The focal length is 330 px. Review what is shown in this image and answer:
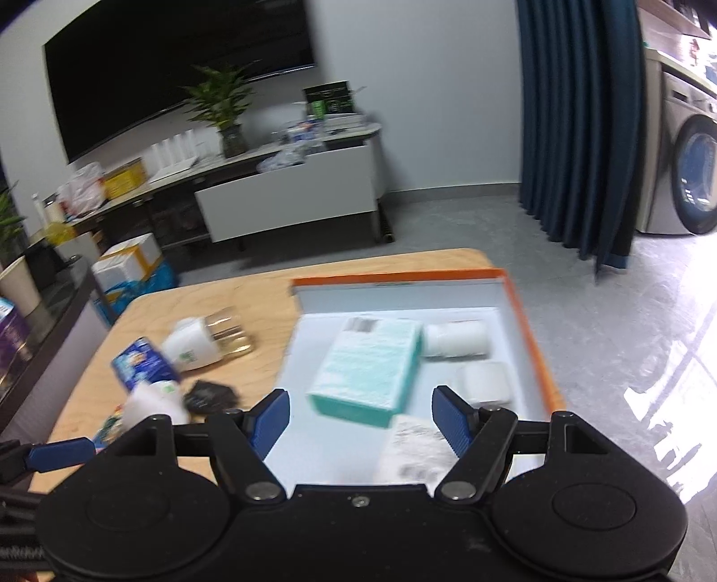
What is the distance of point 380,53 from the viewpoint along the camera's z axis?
1.096 m

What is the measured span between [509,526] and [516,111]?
67.50 inches

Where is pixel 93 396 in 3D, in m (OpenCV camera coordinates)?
(-0.352, 0.108, 0.326)

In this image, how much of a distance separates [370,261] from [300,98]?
1.188m

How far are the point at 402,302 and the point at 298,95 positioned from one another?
1312 mm

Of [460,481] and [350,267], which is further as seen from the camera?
[350,267]

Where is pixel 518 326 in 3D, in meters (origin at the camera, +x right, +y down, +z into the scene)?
(0.139, 0.010, 0.272)

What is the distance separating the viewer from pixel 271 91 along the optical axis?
1.181 m

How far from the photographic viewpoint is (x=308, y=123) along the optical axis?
1151 millimetres

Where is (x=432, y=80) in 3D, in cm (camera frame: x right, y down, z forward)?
(31.2, -102.6, 117.8)

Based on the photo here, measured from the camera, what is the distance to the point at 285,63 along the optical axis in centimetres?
105.4

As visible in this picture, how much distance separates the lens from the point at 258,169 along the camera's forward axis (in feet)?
3.487

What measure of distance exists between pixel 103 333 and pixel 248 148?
39.02 inches

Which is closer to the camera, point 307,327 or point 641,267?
point 307,327

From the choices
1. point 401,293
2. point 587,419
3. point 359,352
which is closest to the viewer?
point 359,352

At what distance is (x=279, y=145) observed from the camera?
1105mm

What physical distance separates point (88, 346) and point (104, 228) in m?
0.958

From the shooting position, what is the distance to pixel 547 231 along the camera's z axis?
1191mm

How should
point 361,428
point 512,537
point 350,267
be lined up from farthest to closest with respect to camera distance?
point 350,267, point 361,428, point 512,537

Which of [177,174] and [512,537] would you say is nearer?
[512,537]

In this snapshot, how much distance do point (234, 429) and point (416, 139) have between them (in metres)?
1.568

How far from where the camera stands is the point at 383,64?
1130 mm

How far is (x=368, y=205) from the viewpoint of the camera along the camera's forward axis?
1.101 m
